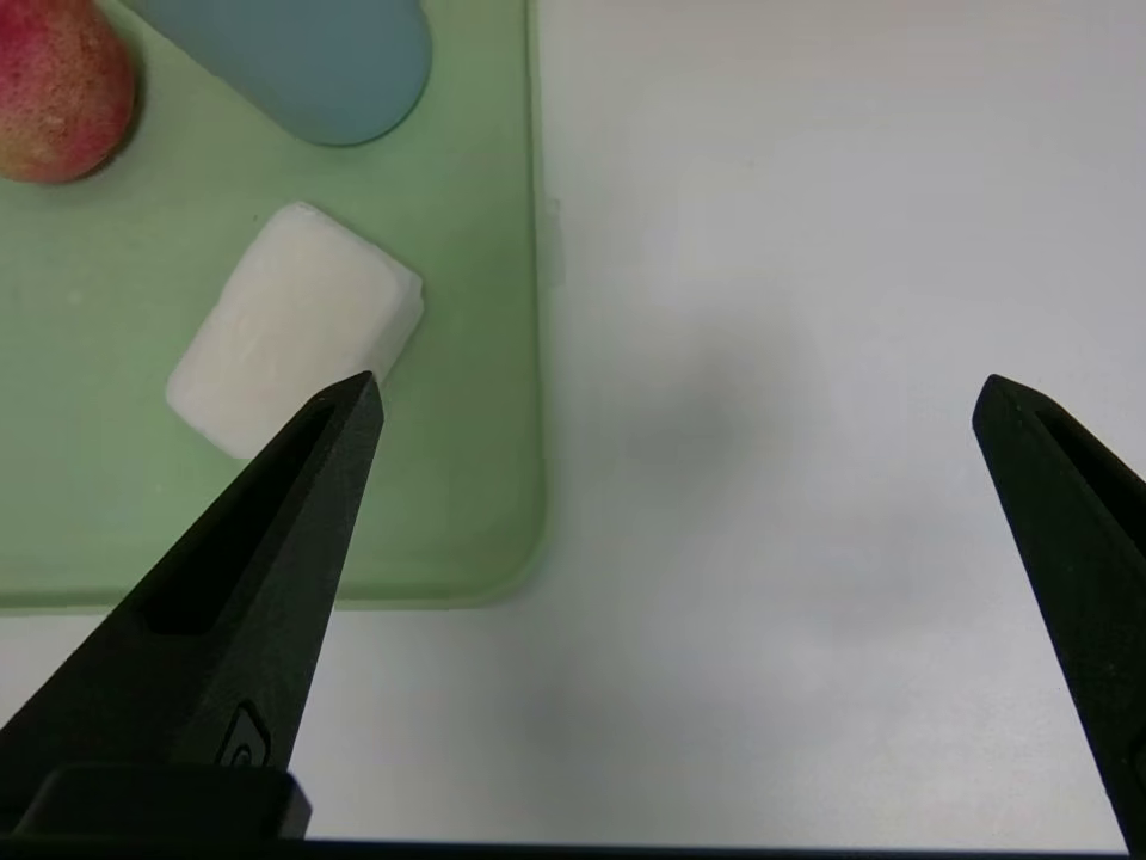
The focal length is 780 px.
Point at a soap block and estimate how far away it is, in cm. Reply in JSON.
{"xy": [312, 320], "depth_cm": 25.9}
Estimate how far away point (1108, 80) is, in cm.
25.5
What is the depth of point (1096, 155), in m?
0.253
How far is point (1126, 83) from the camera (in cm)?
25.4
